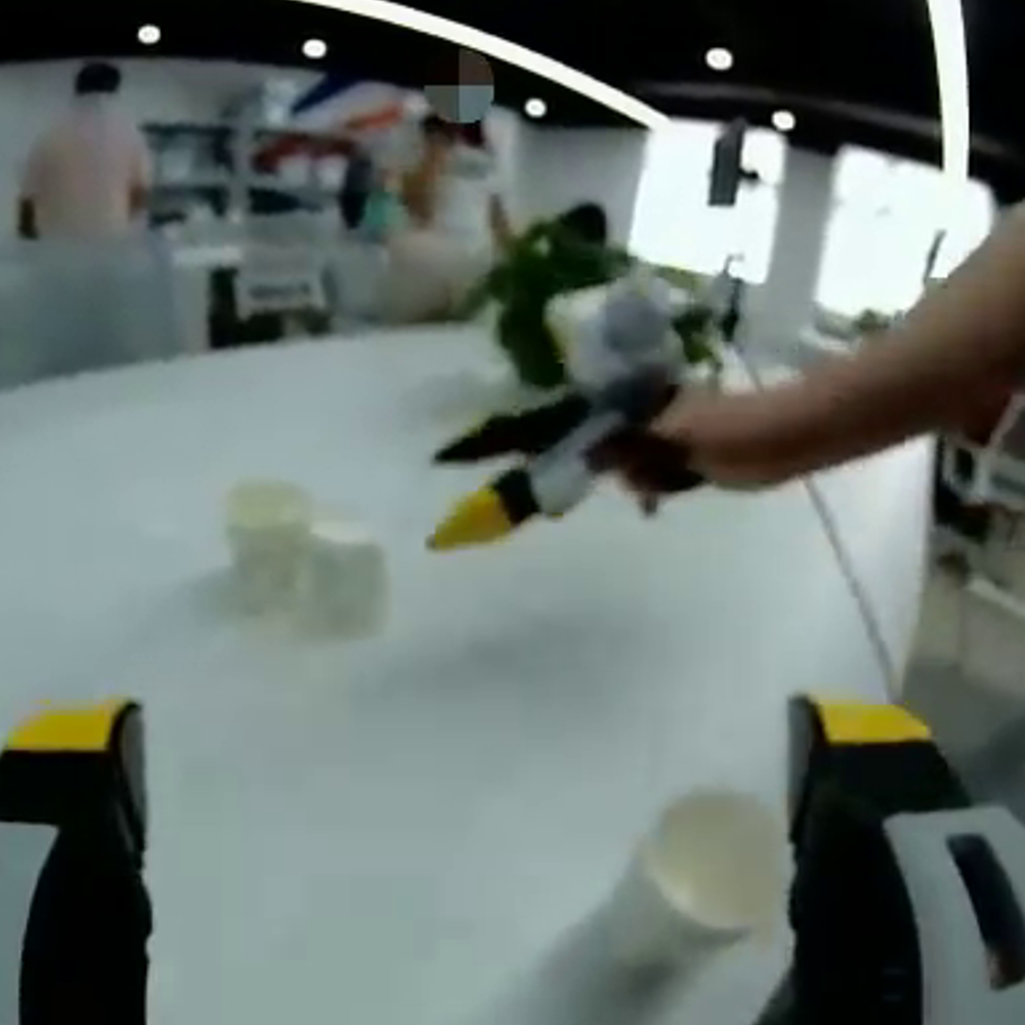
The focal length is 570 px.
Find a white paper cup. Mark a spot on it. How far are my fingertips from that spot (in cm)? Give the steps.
Where the fingertips would meet: at (443, 684), depth: about 12.4 cm
White paper cup: at (265, 513), depth: about 41.2 cm
Forward = object depth - fingertip depth = 41.2 - 12.4 = 28.8 cm
Right of the fingertips: about -14.0 cm
Down from the fingertips: about -1.4 cm
Distance = sqrt(forward^2 + right^2 + down^2) = sqrt(28.8^2 + (-14.0)^2 + (-1.4)^2) = 32.1 cm
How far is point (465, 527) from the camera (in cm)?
30.7
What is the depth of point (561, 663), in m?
0.409
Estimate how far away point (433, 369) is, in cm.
108.2
